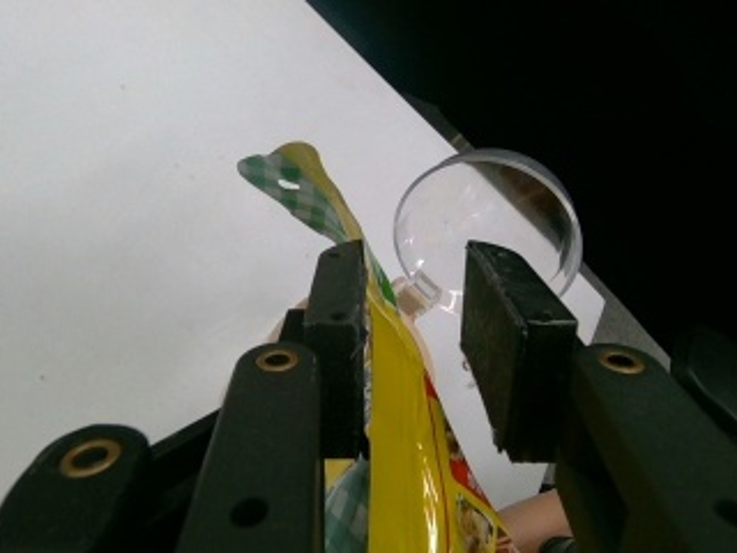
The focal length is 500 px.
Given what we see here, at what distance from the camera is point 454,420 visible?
1.138 ft

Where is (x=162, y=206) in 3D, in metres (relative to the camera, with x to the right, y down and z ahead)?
(-0.128, -0.044, 0.309)

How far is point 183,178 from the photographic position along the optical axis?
325 mm

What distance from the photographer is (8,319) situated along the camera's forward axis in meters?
0.24

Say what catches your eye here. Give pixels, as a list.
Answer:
- clear plastic bowl (489, 220)

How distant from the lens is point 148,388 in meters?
0.26

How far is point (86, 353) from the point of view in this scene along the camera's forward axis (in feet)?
0.83

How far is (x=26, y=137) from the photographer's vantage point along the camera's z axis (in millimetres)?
286

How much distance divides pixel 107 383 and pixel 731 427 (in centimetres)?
44.6

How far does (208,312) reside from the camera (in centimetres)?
29.4

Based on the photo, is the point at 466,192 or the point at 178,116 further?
the point at 178,116

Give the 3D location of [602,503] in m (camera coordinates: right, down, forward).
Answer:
(0.033, 0.032, 0.070)

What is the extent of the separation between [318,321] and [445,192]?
147mm

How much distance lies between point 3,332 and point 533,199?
25.3 centimetres

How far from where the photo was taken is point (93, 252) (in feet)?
0.91

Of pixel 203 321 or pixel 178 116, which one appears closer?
pixel 203 321

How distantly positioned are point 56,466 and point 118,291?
24.1cm

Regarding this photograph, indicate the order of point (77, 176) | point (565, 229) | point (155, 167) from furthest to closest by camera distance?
point (155, 167) → point (77, 176) → point (565, 229)
